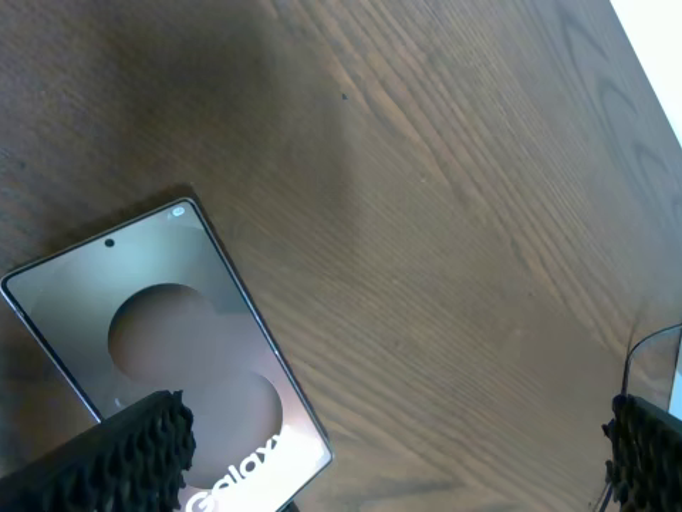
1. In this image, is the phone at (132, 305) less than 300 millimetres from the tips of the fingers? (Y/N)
Y
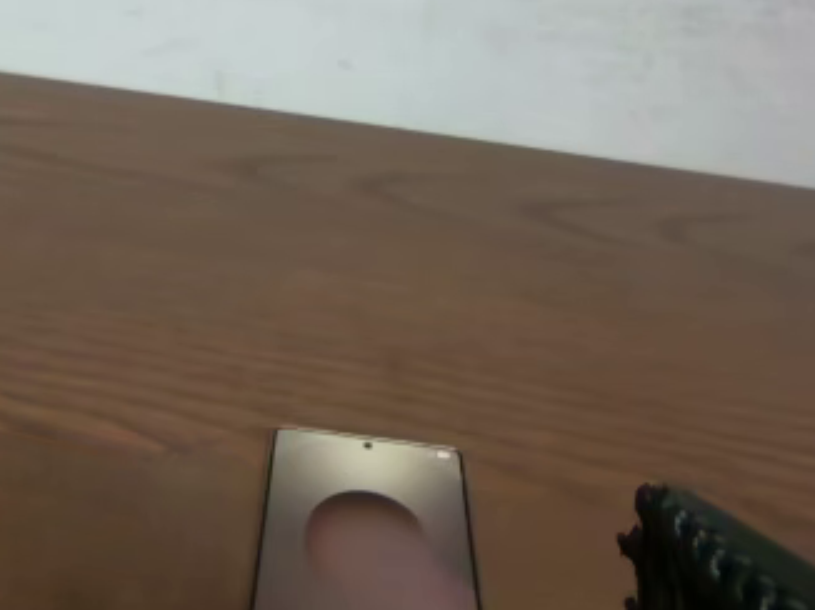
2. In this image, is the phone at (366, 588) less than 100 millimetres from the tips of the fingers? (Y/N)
N
